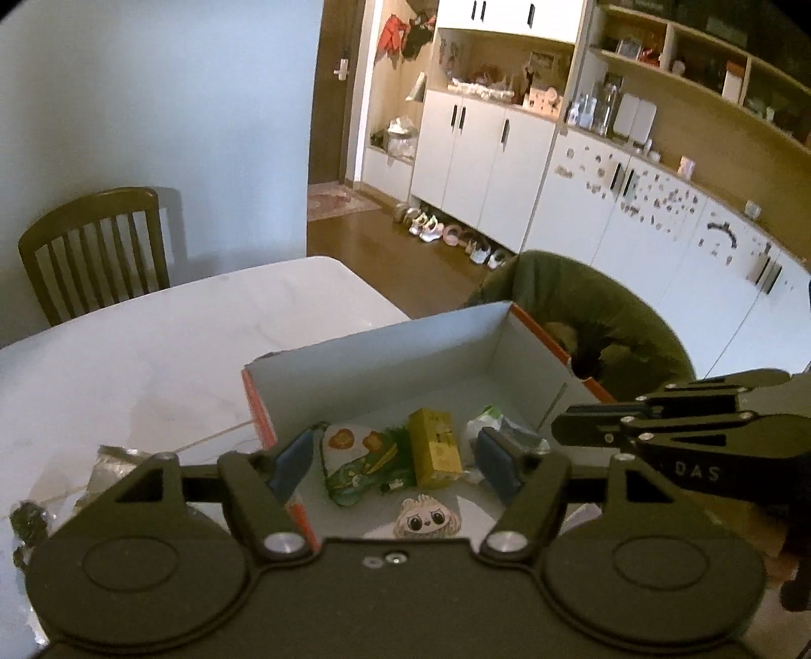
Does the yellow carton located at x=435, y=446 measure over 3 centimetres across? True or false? True.
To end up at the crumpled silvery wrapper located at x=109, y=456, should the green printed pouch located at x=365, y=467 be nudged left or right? Left.
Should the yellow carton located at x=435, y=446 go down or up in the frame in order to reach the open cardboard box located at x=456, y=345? Up.
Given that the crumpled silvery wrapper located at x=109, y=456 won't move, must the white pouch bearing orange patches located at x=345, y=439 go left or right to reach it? Left.
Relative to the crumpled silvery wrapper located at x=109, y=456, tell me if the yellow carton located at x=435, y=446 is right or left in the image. Right.
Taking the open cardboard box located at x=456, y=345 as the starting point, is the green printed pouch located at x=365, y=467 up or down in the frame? Down.
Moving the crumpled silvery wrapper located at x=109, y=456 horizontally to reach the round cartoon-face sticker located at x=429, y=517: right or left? Right.
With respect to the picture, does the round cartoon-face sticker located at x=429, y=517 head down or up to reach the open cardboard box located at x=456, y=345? Up.
